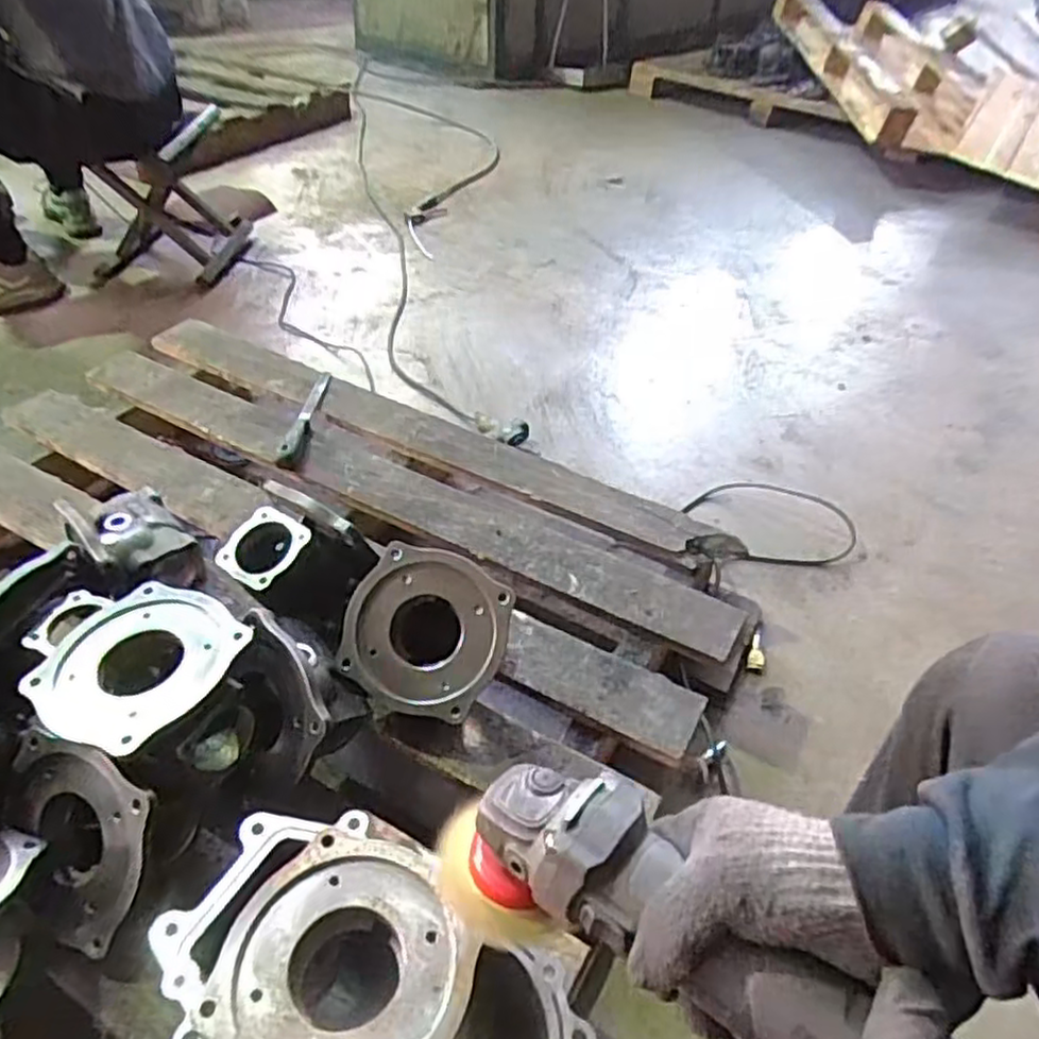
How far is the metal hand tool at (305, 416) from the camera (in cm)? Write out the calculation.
Edges: (329, 374), (282, 467)
Actual size parallel to the image plane ≈ 15.7 cm
Size in pixels = √((329 − 282)² + (467 − 374)²) = 104 px
Focal length ≈ 760 px
Distance = focal length × actual size ÷ size in pixels = 760 × 15.7 ÷ 104 = 114.7 cm
